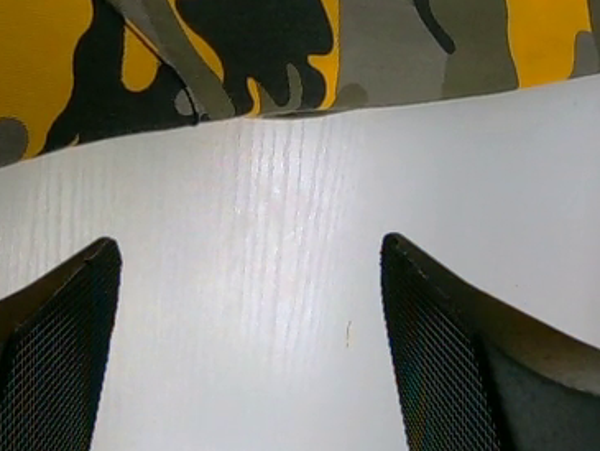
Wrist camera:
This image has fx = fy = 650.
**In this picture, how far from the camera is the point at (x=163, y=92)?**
17.4 cm

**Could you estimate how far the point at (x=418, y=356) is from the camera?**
12.0 cm

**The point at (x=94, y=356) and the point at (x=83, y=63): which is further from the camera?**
The point at (x=83, y=63)

